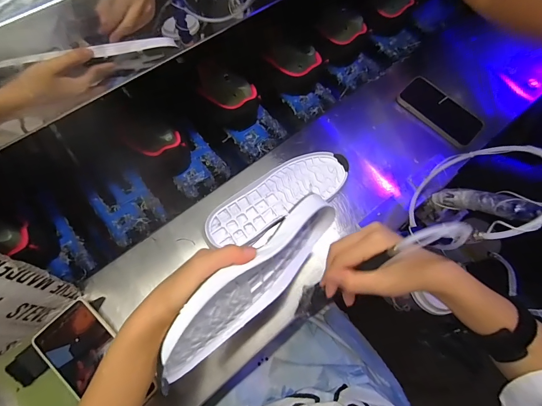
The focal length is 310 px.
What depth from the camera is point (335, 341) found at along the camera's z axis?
557mm

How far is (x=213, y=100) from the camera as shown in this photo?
543mm

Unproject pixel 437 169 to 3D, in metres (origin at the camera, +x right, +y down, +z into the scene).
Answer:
(0.272, -0.055, 0.517)

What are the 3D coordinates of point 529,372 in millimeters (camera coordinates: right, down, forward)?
(265, 173, 330)

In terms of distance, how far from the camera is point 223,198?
0.517 metres

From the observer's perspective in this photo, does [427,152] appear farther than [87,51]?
Yes

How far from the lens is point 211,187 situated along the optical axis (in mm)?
567

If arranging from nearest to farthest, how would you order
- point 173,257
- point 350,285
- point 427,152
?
point 350,285 → point 173,257 → point 427,152

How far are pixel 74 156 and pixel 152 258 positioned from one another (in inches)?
9.13

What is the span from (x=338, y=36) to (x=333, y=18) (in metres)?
0.035

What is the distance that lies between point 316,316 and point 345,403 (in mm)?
159

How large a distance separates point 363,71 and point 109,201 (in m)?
0.598

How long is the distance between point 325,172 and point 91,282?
415mm

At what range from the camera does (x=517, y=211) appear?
16.73 inches

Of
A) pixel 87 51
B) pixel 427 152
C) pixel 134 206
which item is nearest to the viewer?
pixel 87 51

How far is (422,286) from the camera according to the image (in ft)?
1.038

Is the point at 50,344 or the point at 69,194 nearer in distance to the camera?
the point at 50,344

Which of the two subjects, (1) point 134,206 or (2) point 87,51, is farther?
(1) point 134,206

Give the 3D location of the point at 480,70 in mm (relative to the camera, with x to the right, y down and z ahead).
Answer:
(404, -257, 610)

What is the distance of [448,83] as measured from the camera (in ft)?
2.265

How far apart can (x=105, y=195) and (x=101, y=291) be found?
0.180m

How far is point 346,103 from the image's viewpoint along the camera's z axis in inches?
24.60

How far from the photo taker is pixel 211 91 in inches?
21.01
